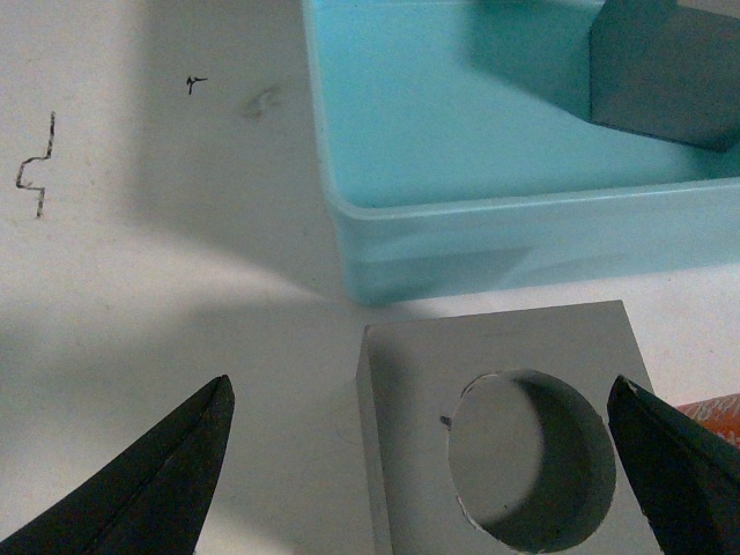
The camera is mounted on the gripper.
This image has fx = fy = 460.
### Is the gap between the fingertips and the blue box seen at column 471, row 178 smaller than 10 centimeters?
Nope.

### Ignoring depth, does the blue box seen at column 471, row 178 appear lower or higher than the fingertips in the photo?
Higher.

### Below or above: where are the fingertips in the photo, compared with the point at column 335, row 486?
Above.

